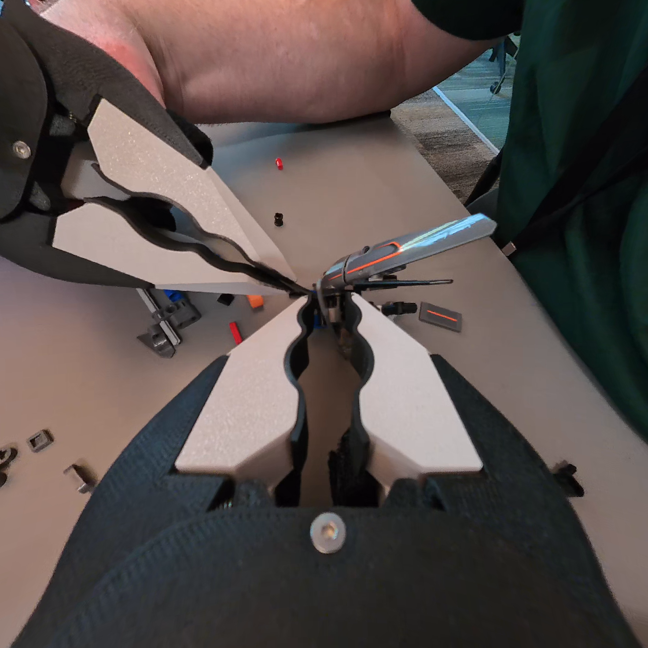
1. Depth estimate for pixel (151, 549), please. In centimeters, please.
4.7 centimeters
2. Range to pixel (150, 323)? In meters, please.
0.192 meters
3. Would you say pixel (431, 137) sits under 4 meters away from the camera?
Yep
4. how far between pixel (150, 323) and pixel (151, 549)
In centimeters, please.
17.0 centimeters
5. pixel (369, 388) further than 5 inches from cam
Nope
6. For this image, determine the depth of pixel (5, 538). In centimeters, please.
13.4 centimeters
